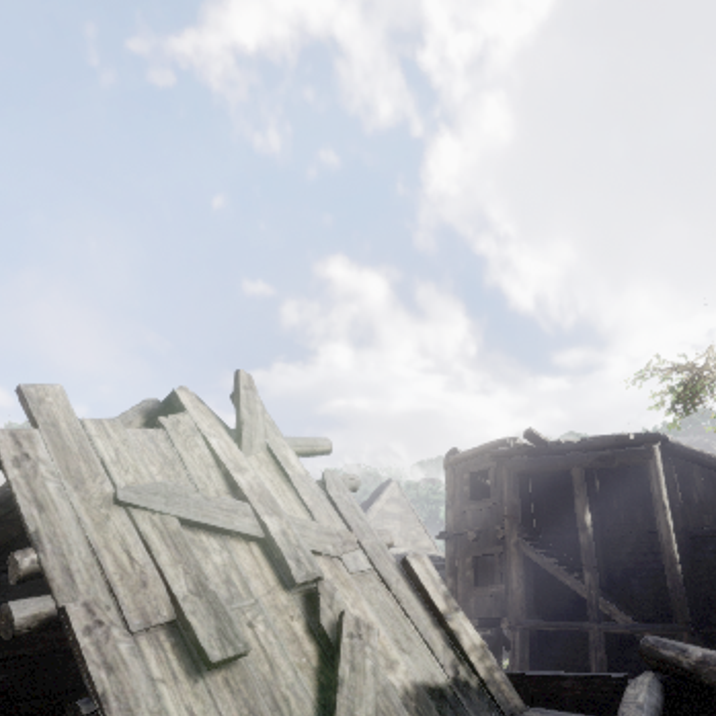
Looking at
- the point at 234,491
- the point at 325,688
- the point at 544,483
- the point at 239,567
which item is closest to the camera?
the point at 325,688

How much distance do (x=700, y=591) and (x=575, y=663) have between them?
14.8ft

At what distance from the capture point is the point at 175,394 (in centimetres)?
693

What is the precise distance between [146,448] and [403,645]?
9.85ft

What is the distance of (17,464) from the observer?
5023mm

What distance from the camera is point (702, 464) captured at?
20725 millimetres

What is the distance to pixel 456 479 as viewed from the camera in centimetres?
2274

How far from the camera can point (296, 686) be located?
16.0 feet

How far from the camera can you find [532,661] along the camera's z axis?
21091 millimetres

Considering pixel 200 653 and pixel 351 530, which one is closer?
pixel 200 653

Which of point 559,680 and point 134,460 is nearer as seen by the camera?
point 134,460

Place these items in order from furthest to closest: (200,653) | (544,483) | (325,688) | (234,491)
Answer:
(544,483)
(234,491)
(325,688)
(200,653)

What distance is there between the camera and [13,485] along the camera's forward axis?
15.9 feet

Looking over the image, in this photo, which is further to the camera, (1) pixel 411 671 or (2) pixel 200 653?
(1) pixel 411 671

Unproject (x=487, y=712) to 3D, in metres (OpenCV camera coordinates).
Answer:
(1.20, 3.34, 5.89)

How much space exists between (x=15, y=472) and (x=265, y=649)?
7.69 ft

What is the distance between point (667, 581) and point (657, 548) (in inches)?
97.6

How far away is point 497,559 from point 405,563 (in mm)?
15364

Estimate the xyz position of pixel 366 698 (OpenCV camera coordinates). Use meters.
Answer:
(0.06, 2.72, 5.00)

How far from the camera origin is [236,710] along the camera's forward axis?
444 cm

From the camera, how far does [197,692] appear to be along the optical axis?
4.38 m

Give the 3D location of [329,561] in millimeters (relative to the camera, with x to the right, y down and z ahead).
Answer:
(-281, 2010, 6239)

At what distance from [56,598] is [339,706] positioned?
7.22ft
